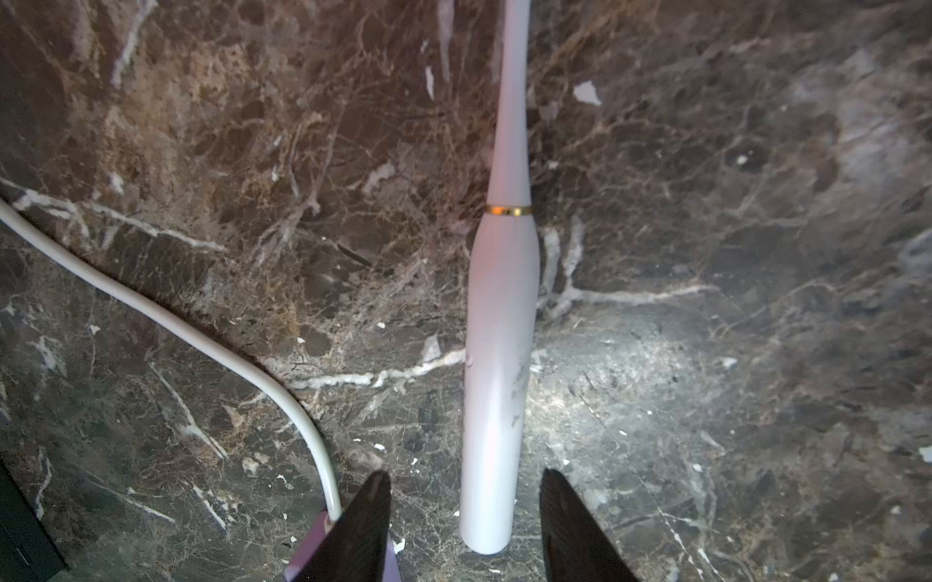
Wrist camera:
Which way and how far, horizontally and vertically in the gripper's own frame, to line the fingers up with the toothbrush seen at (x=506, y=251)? 1.3 centimetres right; 5.5 centimetres up
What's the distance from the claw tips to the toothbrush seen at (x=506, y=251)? approximately 6.6 centimetres
